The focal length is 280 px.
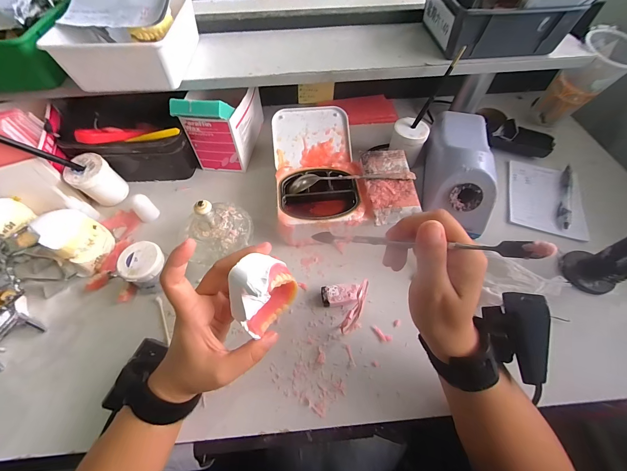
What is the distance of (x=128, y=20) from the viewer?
35.0 centimetres

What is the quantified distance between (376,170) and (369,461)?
48.4cm

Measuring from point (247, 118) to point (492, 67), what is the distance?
37.8 cm

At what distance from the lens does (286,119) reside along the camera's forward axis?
44.9 centimetres

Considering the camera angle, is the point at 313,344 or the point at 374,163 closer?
the point at 313,344

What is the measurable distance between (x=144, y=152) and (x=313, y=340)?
370mm

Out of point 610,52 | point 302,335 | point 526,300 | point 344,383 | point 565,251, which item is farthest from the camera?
point 610,52

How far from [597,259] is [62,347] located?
64.5 centimetres

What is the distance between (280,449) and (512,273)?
49.3 cm

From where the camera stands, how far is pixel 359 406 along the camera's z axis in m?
0.292

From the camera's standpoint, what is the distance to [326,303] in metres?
0.344

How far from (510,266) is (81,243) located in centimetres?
54.7

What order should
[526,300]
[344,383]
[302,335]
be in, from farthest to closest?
1. [302,335]
2. [344,383]
3. [526,300]

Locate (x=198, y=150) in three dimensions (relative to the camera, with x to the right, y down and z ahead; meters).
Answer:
(-0.192, -0.142, 0.460)

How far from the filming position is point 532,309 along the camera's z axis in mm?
214

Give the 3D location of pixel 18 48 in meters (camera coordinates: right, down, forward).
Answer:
(-0.359, -0.227, 0.337)

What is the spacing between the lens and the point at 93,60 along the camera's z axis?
0.361 m

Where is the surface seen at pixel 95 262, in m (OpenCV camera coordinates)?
(-0.300, 0.037, 0.382)

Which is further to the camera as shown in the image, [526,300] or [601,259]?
[601,259]

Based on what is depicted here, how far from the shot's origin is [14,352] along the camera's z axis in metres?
0.329

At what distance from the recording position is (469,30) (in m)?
0.368

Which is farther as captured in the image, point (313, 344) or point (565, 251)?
point (565, 251)

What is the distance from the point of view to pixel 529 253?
0.161 meters
